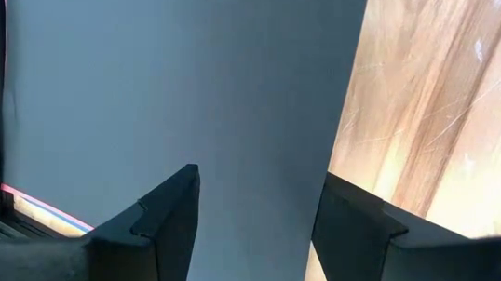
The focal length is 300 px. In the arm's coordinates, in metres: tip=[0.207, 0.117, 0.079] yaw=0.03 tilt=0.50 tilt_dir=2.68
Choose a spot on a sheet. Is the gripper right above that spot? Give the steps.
Sheet: pixel (176, 78)
Where the gripper would land: (296, 147)
Error right in the image: about -0.075 m
Error up in the image: about 0.040 m
Image right, in the arm's axes = (cos(yaw), sin(yaw)) = (cos(0.03), sin(0.03)) = (1.000, 0.030)
Image up, in the arm's axes = (-sin(yaw), cos(yaw)) = (-0.030, 1.000)
Move = error right * image right + error up * image up = -0.075 * (1.000, 0.030) + 0.040 * (-0.030, 1.000) = (-0.076, 0.038) m
New position = tip + move = (0.207, 0.117) + (-0.076, 0.038) = (0.131, 0.155) m
Length of the move = sqrt((-0.076)^2 + 0.038^2) = 0.085 m
Lined up (within 0.02 m)? 0.085 >= 0.02, so no
